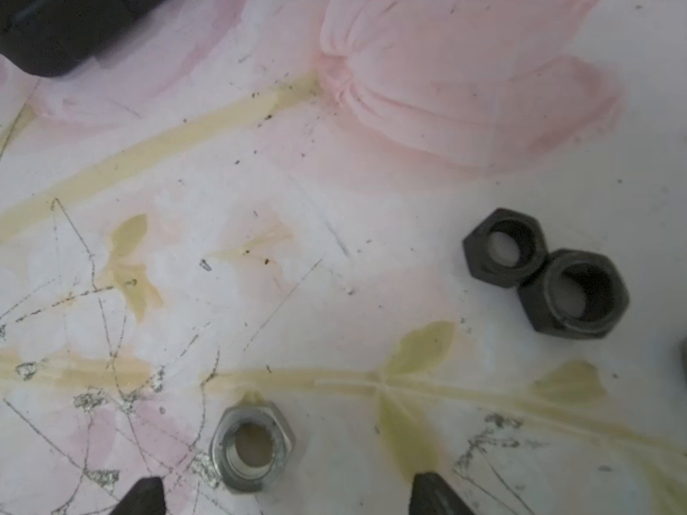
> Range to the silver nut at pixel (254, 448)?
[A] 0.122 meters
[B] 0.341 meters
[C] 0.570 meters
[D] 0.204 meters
[A]
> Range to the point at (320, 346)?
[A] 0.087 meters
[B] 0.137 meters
[B]
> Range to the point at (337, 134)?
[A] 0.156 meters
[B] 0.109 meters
[A]
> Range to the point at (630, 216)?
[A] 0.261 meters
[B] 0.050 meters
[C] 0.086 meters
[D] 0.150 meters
[D]
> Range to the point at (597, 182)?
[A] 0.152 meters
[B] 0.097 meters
[A]
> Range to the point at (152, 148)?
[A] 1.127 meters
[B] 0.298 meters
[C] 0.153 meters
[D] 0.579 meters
[C]
